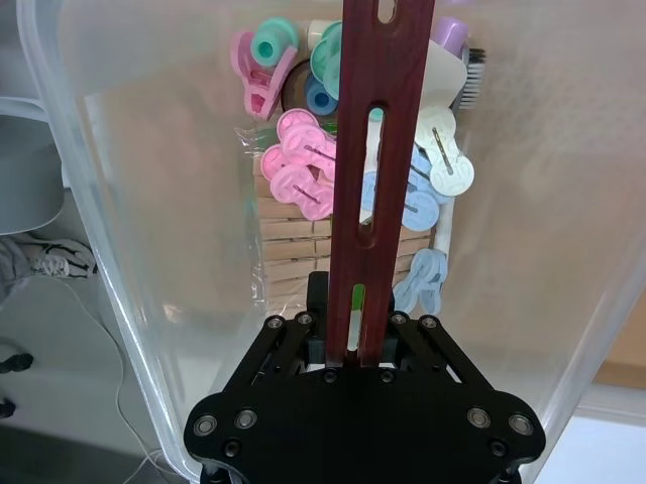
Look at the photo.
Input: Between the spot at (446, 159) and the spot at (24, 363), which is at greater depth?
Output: spot at (24, 363)
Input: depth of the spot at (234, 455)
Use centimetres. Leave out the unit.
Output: 10.2
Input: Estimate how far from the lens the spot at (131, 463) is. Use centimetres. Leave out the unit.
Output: 161.3
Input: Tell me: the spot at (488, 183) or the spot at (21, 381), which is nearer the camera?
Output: spot at (488, 183)
